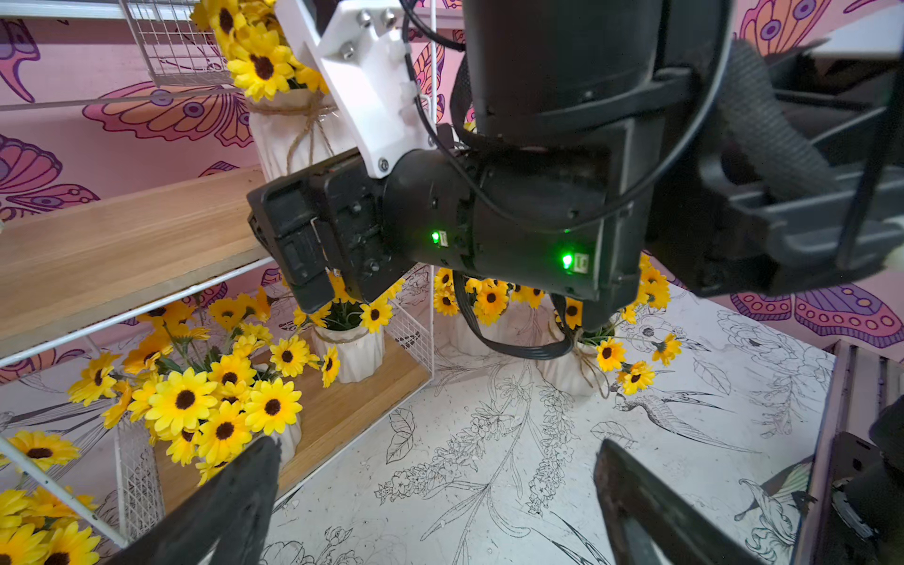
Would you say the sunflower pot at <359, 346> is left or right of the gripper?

left

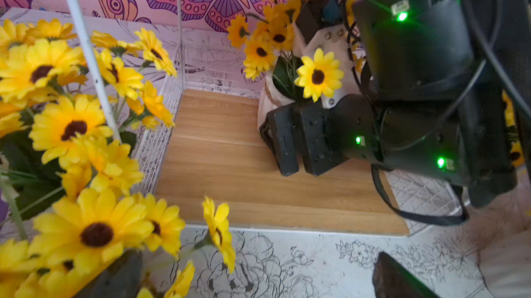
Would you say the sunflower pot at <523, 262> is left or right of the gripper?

right

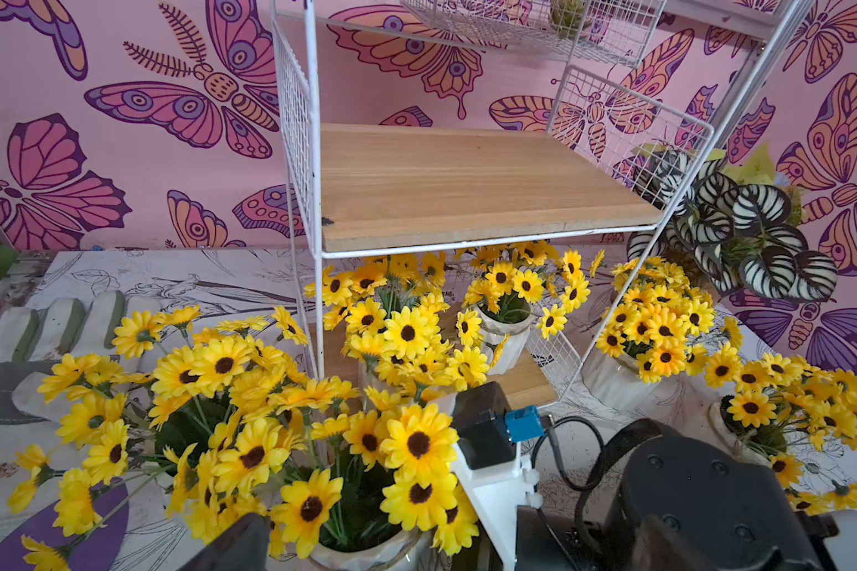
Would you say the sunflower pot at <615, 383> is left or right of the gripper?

right

